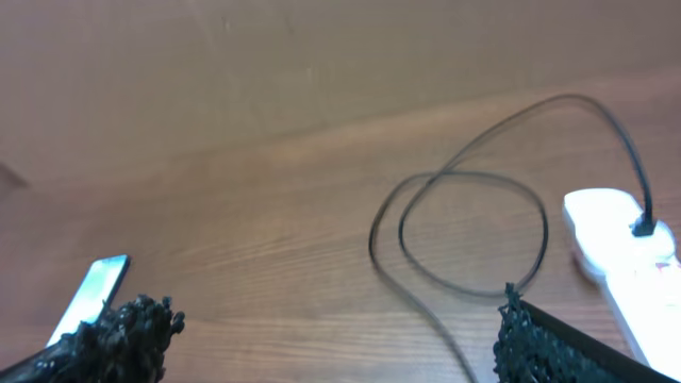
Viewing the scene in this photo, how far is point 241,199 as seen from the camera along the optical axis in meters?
0.60

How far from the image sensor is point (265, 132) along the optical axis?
0.69 meters

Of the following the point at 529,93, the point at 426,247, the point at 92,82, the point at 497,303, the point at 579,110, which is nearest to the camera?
the point at 497,303

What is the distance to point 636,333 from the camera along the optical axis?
0.944 feet

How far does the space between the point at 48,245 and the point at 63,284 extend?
15.2 cm

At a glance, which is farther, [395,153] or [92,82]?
[92,82]

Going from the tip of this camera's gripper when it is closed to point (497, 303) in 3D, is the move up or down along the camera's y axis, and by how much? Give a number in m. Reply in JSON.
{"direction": "down", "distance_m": 0.084}

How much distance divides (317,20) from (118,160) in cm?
57.6

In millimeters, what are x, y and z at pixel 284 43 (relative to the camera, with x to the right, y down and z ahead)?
(-86, -239, 563)

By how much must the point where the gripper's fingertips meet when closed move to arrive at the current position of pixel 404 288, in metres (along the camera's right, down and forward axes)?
(0.078, 0.080, 0.304)

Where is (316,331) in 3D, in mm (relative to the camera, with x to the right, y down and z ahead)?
(-24, 162, 394)

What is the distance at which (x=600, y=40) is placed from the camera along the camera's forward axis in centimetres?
51.0

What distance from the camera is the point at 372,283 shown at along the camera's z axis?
1.360 feet

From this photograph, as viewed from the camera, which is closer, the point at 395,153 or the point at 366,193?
the point at 366,193

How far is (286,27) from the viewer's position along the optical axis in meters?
0.54

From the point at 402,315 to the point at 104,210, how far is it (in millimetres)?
648

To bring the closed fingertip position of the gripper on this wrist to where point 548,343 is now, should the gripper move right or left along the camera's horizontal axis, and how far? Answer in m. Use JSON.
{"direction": "right", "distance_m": 0.046}

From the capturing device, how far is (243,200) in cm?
59.5

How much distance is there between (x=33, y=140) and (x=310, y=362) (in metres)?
0.83

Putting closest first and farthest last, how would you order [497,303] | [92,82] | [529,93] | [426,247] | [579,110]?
1. [497,303]
2. [426,247]
3. [579,110]
4. [529,93]
5. [92,82]

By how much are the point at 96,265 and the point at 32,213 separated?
36.9cm

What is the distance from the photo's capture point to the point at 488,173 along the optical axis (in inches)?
18.79

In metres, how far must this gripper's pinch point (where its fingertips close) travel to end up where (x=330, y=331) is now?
0.32

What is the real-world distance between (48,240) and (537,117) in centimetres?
92.8

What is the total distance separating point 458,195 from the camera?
18.43 inches

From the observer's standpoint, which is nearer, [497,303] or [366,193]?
[497,303]

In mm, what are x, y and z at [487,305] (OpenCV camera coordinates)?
(157, 121, 359)
